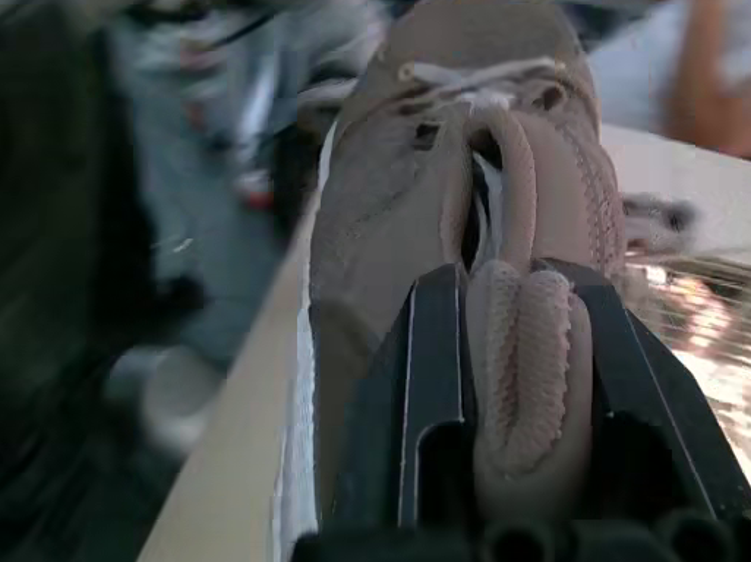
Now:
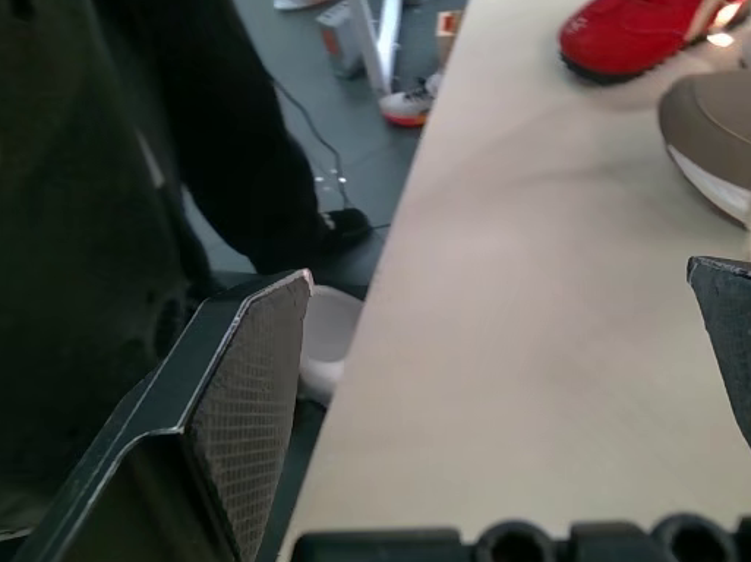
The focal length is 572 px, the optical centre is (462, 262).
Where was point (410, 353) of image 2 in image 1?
[268, 410]
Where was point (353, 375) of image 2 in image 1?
[219, 423]
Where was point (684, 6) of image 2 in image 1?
hidden
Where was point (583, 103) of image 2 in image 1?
hidden
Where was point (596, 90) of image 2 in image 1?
hidden
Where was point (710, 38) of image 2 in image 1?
hidden
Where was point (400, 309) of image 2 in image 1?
[263, 376]
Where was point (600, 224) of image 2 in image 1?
hidden
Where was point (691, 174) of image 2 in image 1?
hidden
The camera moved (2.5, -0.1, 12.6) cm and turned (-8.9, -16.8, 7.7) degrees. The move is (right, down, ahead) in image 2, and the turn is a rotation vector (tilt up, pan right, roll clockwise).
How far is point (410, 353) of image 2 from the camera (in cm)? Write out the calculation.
In image 1: (268, 410)
Lens distortion: small
With the camera's turn undone = (268, 410) rotated by (8.9, 16.8, -7.7) degrees = (459, 325)
Disparity in x = 459 - 410 = 49 px
Pixels from centre = 459 - 462 = -3 px
Depth = (focal length * move right - pixels from centre * move ahead) / disparity = (572 * 2.5 - (-3) * 12.6) / 49 = (1430 - (-37.8)) / 49 = 1467.8 / 49 = 30.0 cm
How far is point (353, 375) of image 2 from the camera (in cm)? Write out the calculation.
In image 1: (219, 423)
Lens distortion: small
With the camera's turn undone = (219, 423) rotated by (8.9, 16.8, -7.7) degrees = (419, 340)
Disparity in x = 419 - 353 = 66 px
Pixels from centre = 419 - 462 = -43 px
Depth = (focal length * move right - pixels from centre * move ahead) / disparity = (572 * 2.5 - (-43) * 12.6) / 66 = (1430 - (-541.8)) / 66 = 1971.8 / 66 = 29.9 cm
